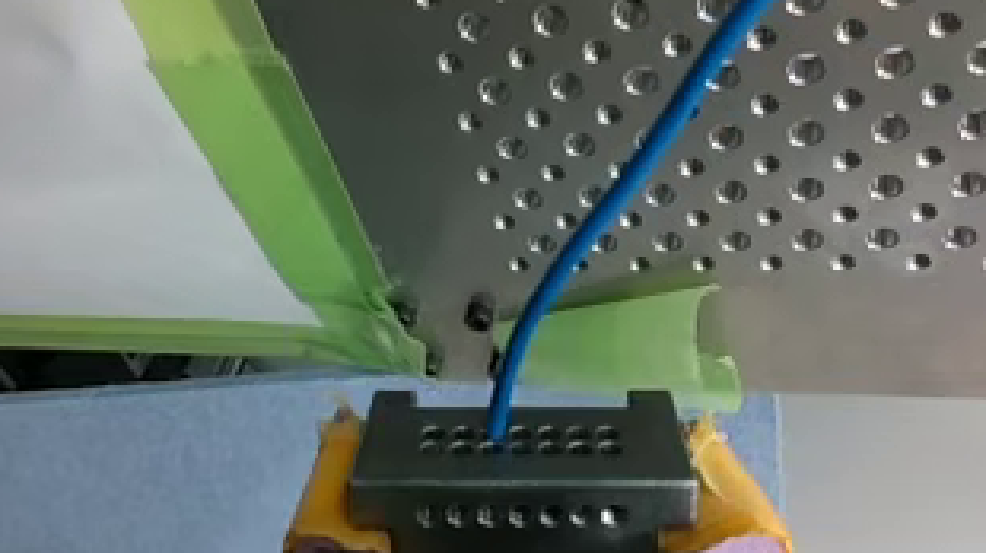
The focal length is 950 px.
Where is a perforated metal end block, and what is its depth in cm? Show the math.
Location: (567, 491)
Edge pixels: (354, 473), (691, 473)
Span in the image = 691 - 354 = 337 px
Physical span ~ 4.0 cm
Distance from the camera = focal length * physical span / span in the image = 950 * 4.0 / 337 = 11.3 cm
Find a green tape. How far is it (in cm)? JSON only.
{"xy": [615, 348], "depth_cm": 32.8}
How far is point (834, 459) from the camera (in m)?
0.558
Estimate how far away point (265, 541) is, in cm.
47.3
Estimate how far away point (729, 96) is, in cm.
24.8
